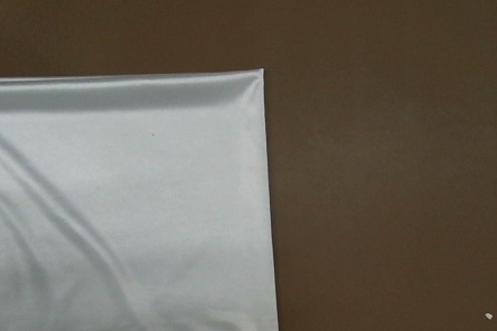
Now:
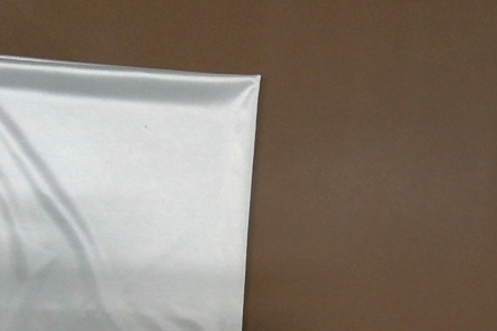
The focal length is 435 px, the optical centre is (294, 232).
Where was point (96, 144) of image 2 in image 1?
[105, 159]
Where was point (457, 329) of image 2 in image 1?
[482, 293]
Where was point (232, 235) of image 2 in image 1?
[256, 232]
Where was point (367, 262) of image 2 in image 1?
[391, 241]
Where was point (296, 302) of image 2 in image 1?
[326, 289]
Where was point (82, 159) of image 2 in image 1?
[92, 176]
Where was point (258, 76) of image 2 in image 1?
[260, 70]
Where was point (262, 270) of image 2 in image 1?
[290, 262]
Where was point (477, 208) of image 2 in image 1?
[488, 175]
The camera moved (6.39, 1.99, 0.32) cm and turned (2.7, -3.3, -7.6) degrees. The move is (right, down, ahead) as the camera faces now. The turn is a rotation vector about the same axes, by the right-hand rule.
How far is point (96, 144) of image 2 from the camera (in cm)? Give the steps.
Match in image 1: (105, 159)
Lens distortion: small
Without the rotation = (105, 159) rotated by (-2.7, 3.3, 7.6) degrees = (145, 159)
Parallax in x = 145 - 96 = 49 px
Pixels from centre = 145 - 294 = -149 px
Depth = (focal length * move right - pixels from centre * move ahead) / parallax = (435 * 6.39 - (-149) * 0.32) / 49 = (2779.65 - (-47.68)) / 49 = 2827.33 / 49 = 57.7 cm
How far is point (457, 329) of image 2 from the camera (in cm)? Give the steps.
Match in image 1: (482, 293)
Lens distortion: small
Without the rotation = (482, 293) rotated by (-2.7, 3.3, 7.6) degrees = (503, 343)
Parallax in x = 503 - 457 = 46 px
Pixels from centre = 503 - 294 = 209 px
Depth = (focal length * move right - pixels from centre * move ahead) / parallax = (435 * 6.39 - 209 * 0.32) / 46 = (2779.65 - 66.88) / 46 = 2712.77 / 46 = 59.0 cm
